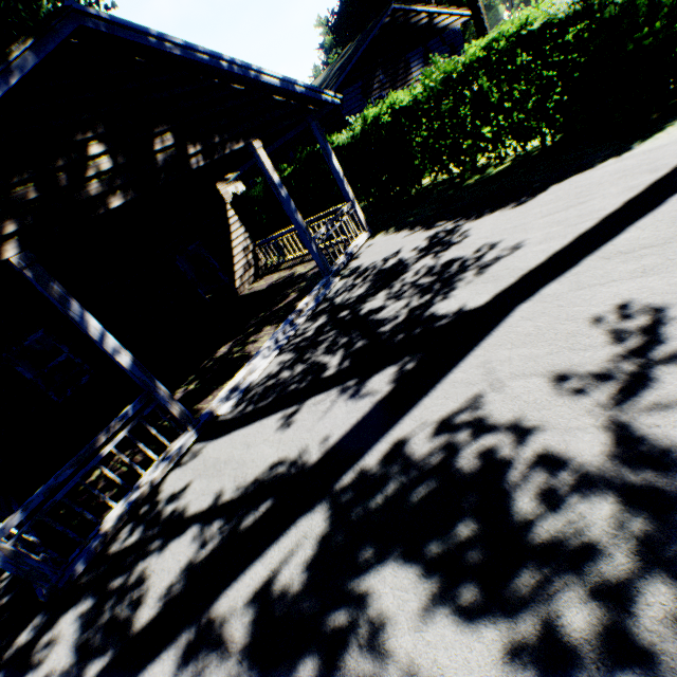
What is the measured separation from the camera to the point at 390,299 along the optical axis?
254 inches

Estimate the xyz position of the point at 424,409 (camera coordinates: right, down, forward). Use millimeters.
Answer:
(985, 816, 3869)

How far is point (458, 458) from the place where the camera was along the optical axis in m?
3.19

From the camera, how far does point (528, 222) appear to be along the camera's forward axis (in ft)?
20.3

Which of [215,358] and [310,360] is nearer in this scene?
[310,360]

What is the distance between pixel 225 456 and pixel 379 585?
3125 mm

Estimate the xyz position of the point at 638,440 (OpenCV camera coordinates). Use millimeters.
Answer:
(2286, 778, 2580)

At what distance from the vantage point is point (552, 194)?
663 centimetres

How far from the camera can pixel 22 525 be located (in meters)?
5.97

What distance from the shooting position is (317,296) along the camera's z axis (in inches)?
325

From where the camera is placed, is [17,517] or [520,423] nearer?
[520,423]

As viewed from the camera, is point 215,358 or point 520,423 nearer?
point 520,423

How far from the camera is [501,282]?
16.7ft

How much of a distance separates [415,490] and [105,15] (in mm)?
7358

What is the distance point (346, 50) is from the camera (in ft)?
68.0

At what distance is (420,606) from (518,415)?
1.83 meters

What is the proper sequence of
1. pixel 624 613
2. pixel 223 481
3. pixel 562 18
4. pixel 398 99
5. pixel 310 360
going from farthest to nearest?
pixel 398 99 > pixel 562 18 > pixel 310 360 > pixel 223 481 > pixel 624 613

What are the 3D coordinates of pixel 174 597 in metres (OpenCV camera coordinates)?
(-1.72, 2.70, 3.53)

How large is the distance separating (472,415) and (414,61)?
23076 mm

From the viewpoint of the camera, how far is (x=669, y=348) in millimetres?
3031

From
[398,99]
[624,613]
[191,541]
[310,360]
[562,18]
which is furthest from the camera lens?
[398,99]

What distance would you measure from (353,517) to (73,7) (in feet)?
23.7

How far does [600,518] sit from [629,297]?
2575 mm
